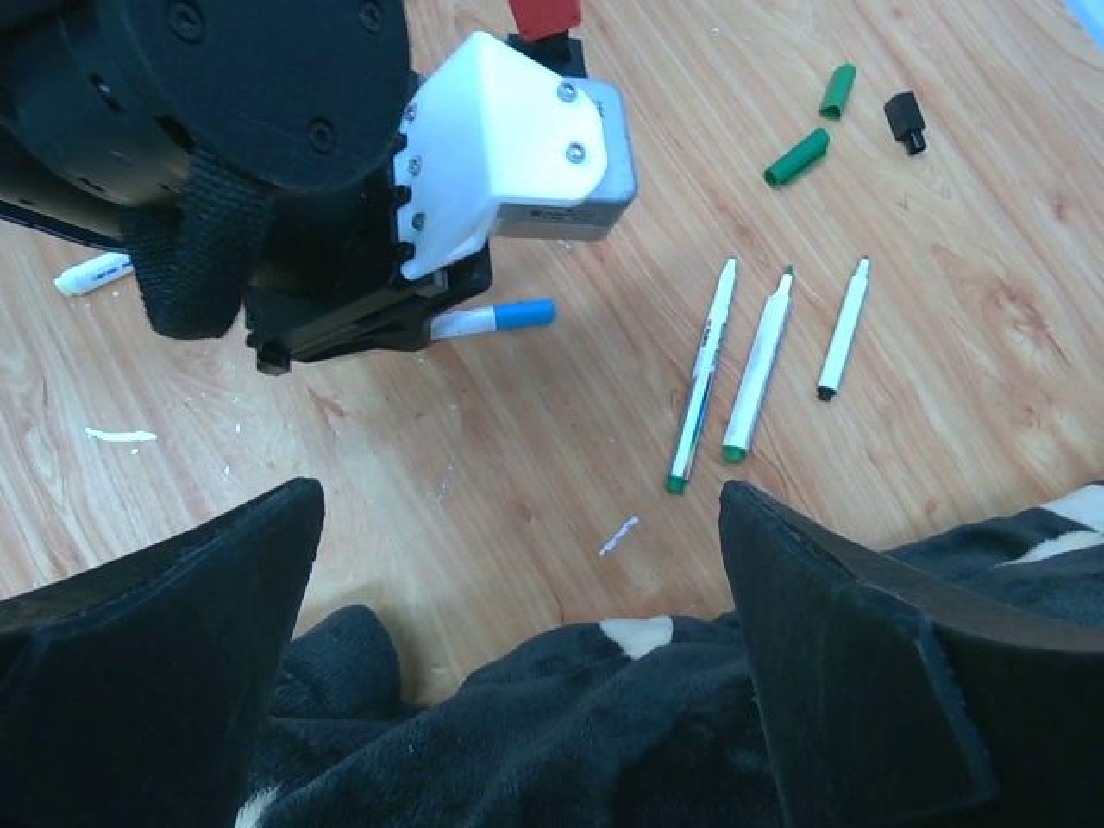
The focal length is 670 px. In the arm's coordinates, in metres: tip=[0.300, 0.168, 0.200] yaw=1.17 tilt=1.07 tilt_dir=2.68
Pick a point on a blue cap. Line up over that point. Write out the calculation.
Blue cap: at (539, 311)
Spot straight below the gripper: (496, 524)
Gap right in the image ≈ 0.021 m
Gap up in the image ≈ 0.108 m
Image right, in the arm's axes = (cos(yaw), sin(yaw)) = (cos(1.17), sin(1.17)) = (0.390, 0.921)
Image up, in the arm's axes = (-sin(yaw), cos(yaw)) = (-0.921, 0.390)
Move = gap right × image right + gap up × image up = 0.021 × (0.390, 0.921) + 0.108 × (-0.921, 0.390) = (-0.091, 0.061) m
New position = tip + move = (0.300, 0.168) + (-0.091, 0.061) = (0.209, 0.229) m
Length of the move = √((-0.091)² + 0.061²) = 0.110 m
Lined up before the move (within 0.02 m)? 0.110 ≥ 0.02, so no
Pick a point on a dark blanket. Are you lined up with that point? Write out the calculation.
Dark blanket: at (611, 723)
Spot straight below the gripper: (496, 524)
Gap right in the image ≈ 0.036 m
Gap up in the image ≈ -0.068 m
Image right, in the arm's axes = (cos(yaw), sin(yaw)) = (cos(1.17), sin(1.17)) = (0.390, 0.921)
Image up, in the arm's axes = (-sin(yaw), cos(yaw)) = (-0.921, 0.390)
Move = gap right × image right + gap up × image up = 0.036 × (0.390, 0.921) + (-0.068) × (-0.921, 0.390) = (0.077, 0.007) m
New position = tip + move = (0.300, 0.168) + (0.077, 0.007) = (0.377, 0.175) m
Length of the move = √(0.077² + 0.007²) = 0.077 m
Lined up (within 0.02 m)? 0.077 ≥ 0.02, so no
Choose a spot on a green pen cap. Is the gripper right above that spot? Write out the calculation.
Green pen cap: at (811, 150)
Spot straight below the gripper: (496, 524)
Gap right in the image ≈ 0.170 m
Gap up in the image ≈ 0.203 m
Image right, in the arm's axes = (cos(yaw), sin(yaw)) = (cos(1.17), sin(1.17)) = (0.390, 0.921)
Image up, in the arm's axes = (-sin(yaw), cos(yaw)) = (-0.921, 0.390)
Move = gap right × image right + gap up × image up = 0.170 × (0.390, 0.921) + 0.203 × (-0.921, 0.390) = (-0.121, 0.236) m
New position = tip + move = (0.300, 0.168) + (-0.121, 0.236) = (0.179, 0.404) m
Length of the move = √((-0.121)² + 0.236²) = 0.265 m
Lined up (within 0.02 m)? 0.265 ≥ 0.02, so no
